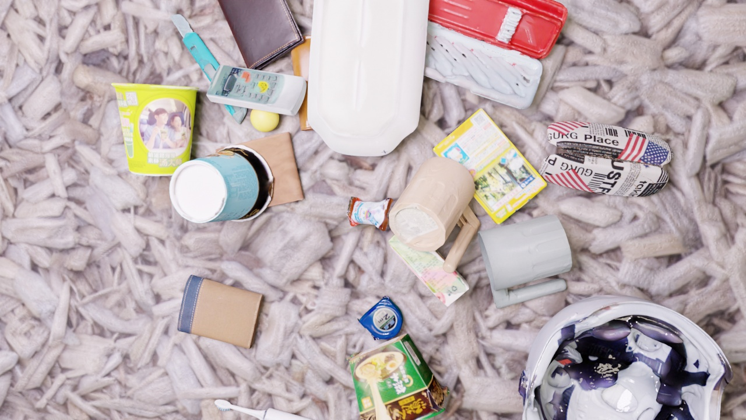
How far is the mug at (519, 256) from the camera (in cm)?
72.7
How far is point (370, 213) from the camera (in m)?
0.721
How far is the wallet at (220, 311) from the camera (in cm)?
79.2
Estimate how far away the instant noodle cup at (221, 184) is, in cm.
71.7
